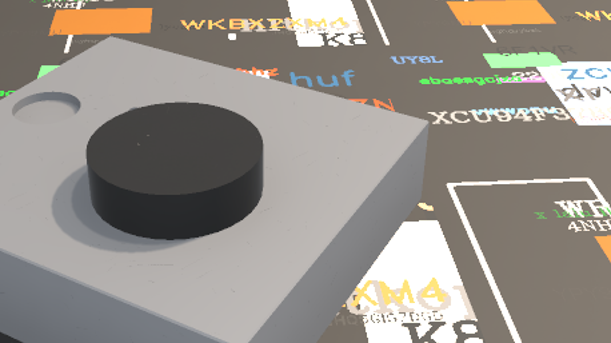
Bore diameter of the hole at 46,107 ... 2 centimeters
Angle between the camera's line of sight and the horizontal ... 33 degrees
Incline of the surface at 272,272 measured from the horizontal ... 0 degrees
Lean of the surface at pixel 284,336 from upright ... 0 degrees
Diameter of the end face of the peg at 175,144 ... 5 centimeters
